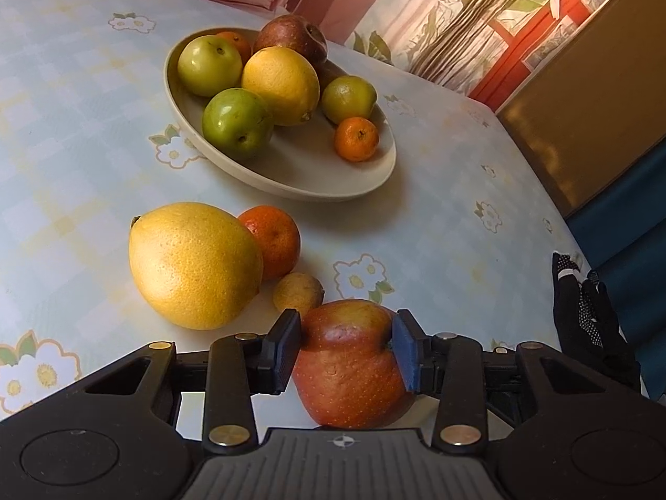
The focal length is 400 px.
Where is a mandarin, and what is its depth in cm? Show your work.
Location: (272, 241)
Endpoints: (260, 205), (288, 273)
Size in the image = √((288 - 260)² + (273 - 205)²) = 74 px
Actual size ≈ 3.9 cm
Distance = focal length × actual size / size in the image = 400 × 3.9 / 74 = 21.1 cm
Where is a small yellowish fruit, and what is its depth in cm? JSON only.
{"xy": [298, 292], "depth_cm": 19.7}
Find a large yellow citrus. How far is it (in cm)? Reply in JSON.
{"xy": [194, 264], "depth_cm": 14.5}
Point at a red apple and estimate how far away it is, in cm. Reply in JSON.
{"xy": [346, 375], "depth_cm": 14.8}
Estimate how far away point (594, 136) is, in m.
0.731
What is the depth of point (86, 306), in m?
0.154
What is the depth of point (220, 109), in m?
0.219
